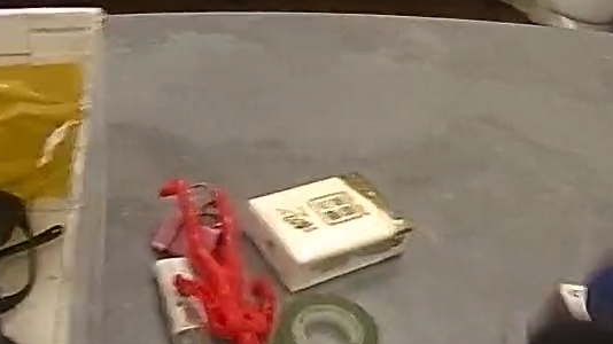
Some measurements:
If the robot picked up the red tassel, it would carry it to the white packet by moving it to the right in the frame.
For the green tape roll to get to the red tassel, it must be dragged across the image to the left.
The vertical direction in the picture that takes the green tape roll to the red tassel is up.
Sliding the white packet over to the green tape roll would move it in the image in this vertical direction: down.
